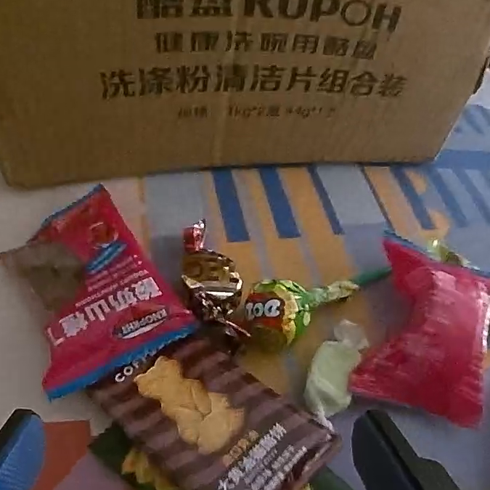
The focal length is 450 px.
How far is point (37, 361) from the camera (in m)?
0.159
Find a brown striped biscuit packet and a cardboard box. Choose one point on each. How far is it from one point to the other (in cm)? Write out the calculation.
Brown striped biscuit packet: at (226, 438), depth ≈ 12.8 cm
Cardboard box: at (153, 6), depth ≈ 13.1 cm
Difference in the image plane ≈ 14.4 cm
Depth difference = 13.1 − 12.8 = 0.3 cm
Total distance = √(difference in the image plane² + depth difference²) = √(14.4² + 0.3²) = 14.4 cm
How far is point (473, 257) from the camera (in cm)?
19.3
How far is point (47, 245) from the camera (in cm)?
17.2
